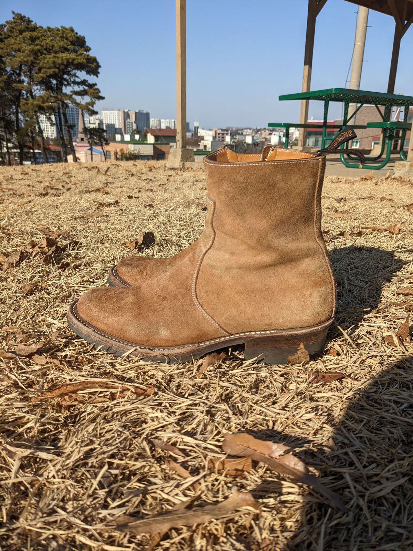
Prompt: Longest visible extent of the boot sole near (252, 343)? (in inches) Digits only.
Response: 11.1

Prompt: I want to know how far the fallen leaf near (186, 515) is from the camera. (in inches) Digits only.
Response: 14.0

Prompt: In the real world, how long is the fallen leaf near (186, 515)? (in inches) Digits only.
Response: 4.4

